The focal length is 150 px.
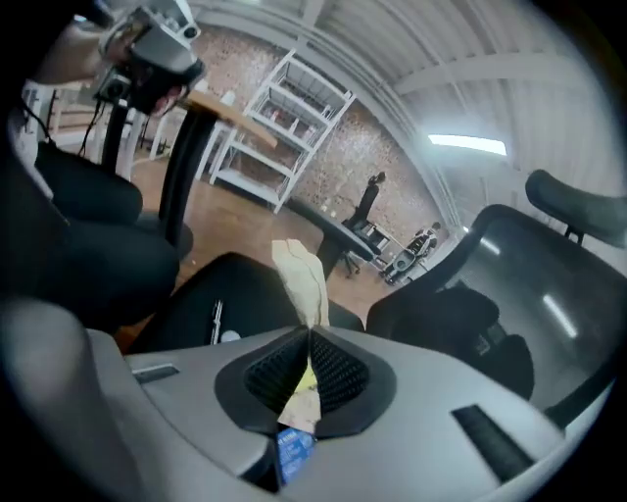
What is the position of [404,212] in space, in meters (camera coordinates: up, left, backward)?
(0.906, -2.196, -3.131)

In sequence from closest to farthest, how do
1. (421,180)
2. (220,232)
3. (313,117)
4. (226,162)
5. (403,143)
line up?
1. (220,232)
2. (313,117)
3. (226,162)
4. (403,143)
5. (421,180)

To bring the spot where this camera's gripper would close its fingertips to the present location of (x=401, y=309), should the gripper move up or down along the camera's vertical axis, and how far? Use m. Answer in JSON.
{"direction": "down", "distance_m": 0.100}

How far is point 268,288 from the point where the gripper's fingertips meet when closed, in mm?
229

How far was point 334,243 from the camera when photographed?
358 millimetres

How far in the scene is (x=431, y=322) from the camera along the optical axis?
263 millimetres

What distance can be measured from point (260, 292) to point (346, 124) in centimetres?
280.6

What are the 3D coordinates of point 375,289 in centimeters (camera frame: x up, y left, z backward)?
(-57.2, -92.7, -201.1)

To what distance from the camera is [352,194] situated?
2.676 meters

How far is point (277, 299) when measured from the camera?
0.307 meters

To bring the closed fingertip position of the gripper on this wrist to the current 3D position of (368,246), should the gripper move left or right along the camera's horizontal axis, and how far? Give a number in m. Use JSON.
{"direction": "right", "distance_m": 0.647}

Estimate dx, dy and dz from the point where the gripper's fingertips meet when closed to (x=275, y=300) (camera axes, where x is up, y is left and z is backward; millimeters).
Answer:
(-54, 70, -196)

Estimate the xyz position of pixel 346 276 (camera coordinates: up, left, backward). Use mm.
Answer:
(-321, -416, -1740)

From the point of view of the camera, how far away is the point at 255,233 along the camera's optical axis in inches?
51.79

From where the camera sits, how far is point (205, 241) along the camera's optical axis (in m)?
0.880

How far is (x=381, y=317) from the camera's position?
14.45 inches

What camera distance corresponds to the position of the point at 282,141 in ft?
6.404

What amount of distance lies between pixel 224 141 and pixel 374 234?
123.25 inches

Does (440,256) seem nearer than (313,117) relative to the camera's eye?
No

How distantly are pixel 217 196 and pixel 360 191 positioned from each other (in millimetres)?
2401

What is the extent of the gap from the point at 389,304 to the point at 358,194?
2719 mm

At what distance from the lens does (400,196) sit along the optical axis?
288.6 centimetres

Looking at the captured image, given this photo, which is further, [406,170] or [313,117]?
[406,170]

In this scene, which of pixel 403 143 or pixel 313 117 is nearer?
pixel 313 117

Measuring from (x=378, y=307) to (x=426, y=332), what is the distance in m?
0.151

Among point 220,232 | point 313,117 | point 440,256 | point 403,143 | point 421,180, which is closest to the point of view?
point 220,232

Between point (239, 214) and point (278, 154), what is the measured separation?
1.311m
